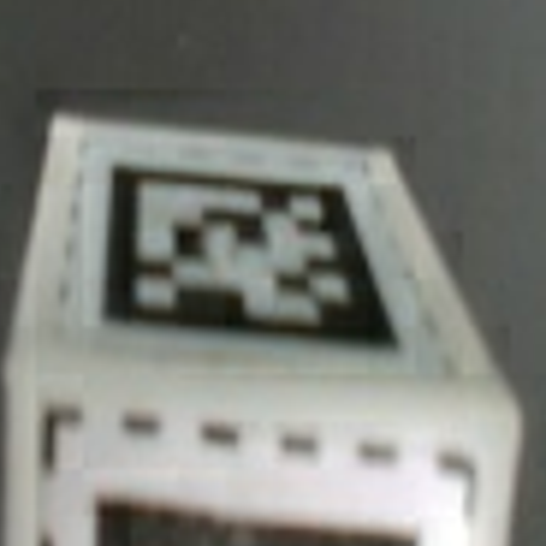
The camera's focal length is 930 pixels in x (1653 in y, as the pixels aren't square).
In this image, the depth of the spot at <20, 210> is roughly 0.18 metres.
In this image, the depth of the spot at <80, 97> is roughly 0.18 metres.
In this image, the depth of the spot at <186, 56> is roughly 0.18 metres.
